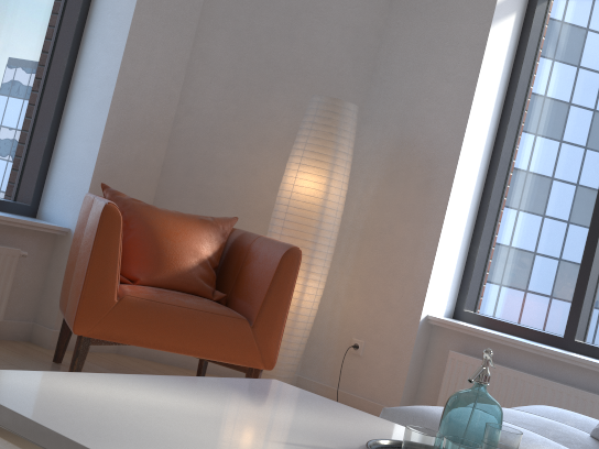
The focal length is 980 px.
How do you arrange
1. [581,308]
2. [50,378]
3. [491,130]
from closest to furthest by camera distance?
[50,378]
[581,308]
[491,130]

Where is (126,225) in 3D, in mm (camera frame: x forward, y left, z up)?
(4308, 763, -2)

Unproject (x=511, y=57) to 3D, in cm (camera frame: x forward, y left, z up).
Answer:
(522, -114, 90)

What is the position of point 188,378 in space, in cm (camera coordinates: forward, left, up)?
(240, 27, -38)

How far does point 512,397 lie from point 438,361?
0.49 meters

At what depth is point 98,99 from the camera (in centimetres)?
492

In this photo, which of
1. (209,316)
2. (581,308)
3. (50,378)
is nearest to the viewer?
(50,378)

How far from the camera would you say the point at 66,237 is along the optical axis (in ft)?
16.1

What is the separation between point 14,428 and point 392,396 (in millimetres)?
3508

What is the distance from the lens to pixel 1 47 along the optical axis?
486cm

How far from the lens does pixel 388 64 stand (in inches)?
209

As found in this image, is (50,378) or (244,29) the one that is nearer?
(50,378)

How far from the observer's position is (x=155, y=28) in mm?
5002

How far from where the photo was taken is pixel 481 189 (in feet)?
17.2

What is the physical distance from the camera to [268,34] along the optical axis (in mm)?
5284

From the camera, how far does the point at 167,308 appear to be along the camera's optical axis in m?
3.96

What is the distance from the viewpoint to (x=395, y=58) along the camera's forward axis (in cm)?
529

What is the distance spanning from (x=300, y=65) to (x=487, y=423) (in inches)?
140

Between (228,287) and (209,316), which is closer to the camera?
(209,316)

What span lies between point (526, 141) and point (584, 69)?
479mm

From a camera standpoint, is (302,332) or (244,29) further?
(244,29)

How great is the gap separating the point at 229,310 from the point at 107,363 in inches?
39.9

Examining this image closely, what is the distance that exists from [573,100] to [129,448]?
4074mm
